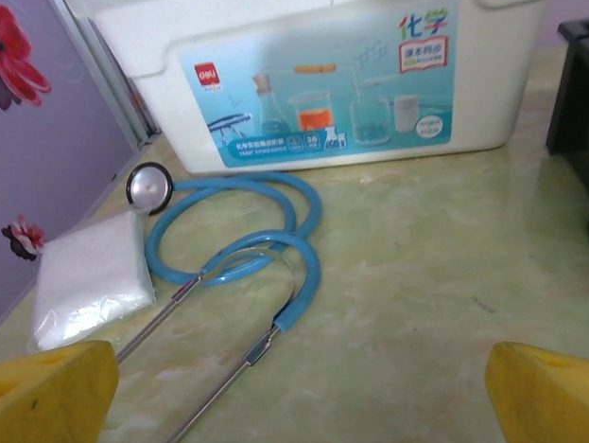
- Could you estimate how far point [341, 333] is from the camera? Roughly is fine.
- 19 centimeters
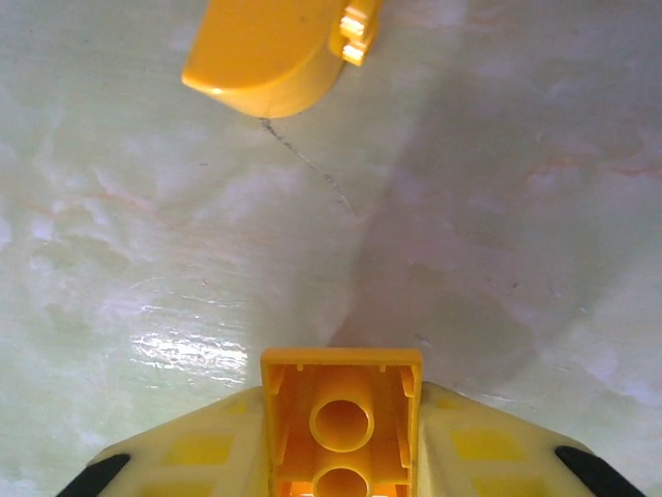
- Could you estimate how far point [561, 108] is from the camera? Roughly is fine.
- 9 centimeters
